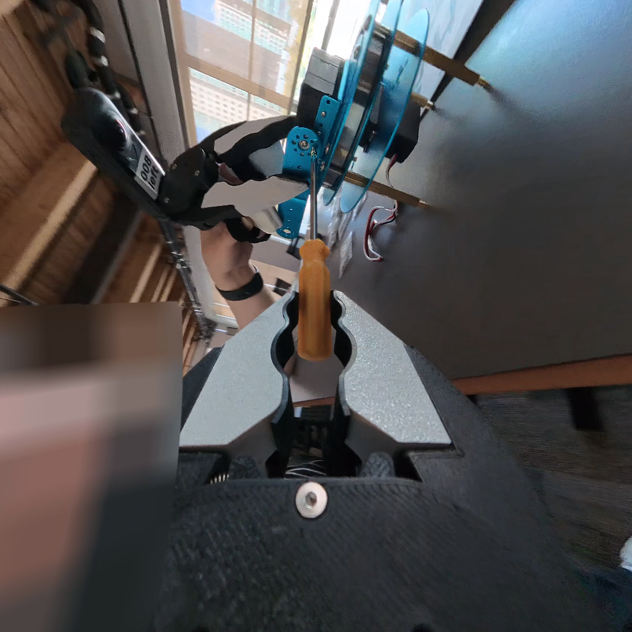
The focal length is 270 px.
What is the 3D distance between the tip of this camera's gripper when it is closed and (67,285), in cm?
431.8

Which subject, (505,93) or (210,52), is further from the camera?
(210,52)

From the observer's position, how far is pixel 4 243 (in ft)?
7.213

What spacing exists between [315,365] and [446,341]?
24.8cm

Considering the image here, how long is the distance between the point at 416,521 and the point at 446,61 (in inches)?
8.50

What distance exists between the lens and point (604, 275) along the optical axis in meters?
0.077

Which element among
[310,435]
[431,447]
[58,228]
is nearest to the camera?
[431,447]

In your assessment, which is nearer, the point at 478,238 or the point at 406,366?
the point at 406,366

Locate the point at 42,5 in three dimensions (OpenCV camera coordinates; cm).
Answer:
(-216.9, -246.1, 210.1)

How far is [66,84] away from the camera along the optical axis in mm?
2568

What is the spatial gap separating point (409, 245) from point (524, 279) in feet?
0.328

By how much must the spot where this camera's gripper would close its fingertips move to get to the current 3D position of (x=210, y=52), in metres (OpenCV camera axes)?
(-1.206, -2.989, 2.872)

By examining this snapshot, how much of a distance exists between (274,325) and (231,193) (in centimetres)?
17.3

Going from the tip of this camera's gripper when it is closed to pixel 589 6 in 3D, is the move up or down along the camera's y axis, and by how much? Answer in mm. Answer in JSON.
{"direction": "up", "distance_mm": 107}

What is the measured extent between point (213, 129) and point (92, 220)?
2063 millimetres

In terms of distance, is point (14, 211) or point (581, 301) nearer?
point (581, 301)

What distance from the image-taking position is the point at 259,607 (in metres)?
0.039

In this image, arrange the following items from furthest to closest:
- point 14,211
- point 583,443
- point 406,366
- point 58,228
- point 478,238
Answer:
point 58,228, point 14,211, point 583,443, point 478,238, point 406,366

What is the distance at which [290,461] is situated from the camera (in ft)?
1.134

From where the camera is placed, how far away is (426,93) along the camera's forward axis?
0.226 m

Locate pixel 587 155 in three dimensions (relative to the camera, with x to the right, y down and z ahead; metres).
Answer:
(0.092, -0.054, 0.090)

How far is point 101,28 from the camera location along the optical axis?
2.225 m

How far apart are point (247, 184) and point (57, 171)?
11.713 feet

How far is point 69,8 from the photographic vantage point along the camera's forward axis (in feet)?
7.765

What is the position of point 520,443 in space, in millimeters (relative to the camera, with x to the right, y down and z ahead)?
(857, 535, 1111)

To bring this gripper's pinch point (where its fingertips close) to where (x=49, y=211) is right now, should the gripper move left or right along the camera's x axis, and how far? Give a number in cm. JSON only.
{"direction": "left", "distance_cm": 239.6}

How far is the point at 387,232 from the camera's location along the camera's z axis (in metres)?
0.239
